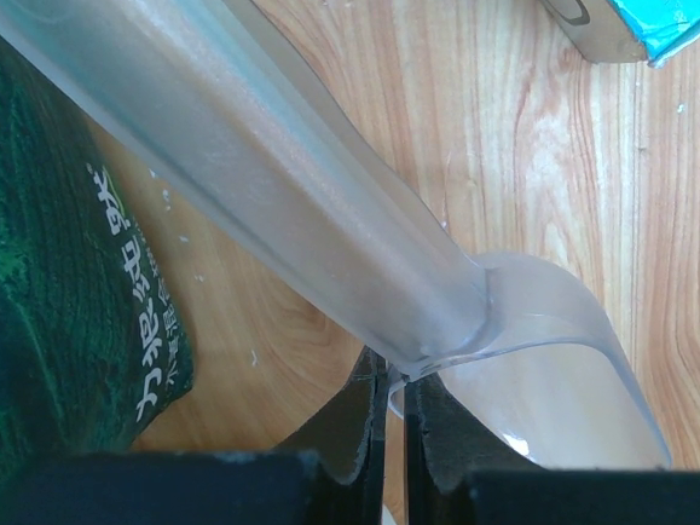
(1) If you cut the photo in half but wanted to keep the part of the green bag at pixel (35, 348), which half would you throw away, right or left?
Solution: right
(2) After a quarter turn to the right, which edge would the box at pixel (622, 29) be closer to, the bottom or top?
Solution: bottom
